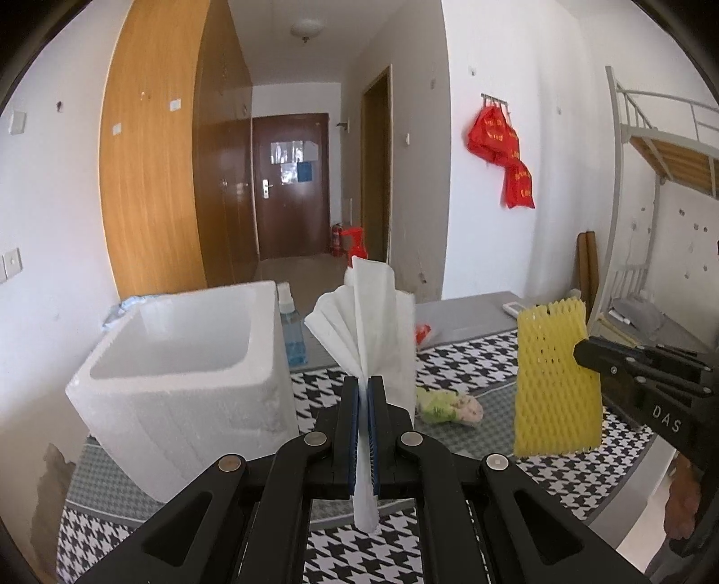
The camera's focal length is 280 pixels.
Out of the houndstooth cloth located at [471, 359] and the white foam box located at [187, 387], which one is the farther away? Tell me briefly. The houndstooth cloth, it's more distant.
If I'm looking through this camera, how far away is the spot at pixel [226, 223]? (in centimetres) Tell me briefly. Estimated at 176.4 centimeters.
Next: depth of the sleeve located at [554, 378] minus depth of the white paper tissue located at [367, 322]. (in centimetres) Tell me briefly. It's 2.4 centimeters deeper.
